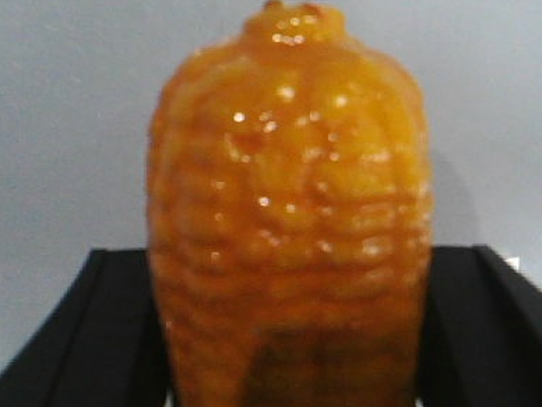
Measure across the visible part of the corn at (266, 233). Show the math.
True size: about 3.9 cm
Opposite edges: (151, 233), (430, 233)
Apparent size = 430 - 151 = 279 px
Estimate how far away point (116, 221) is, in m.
0.16
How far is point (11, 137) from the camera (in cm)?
15.6
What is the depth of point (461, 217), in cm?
15.4
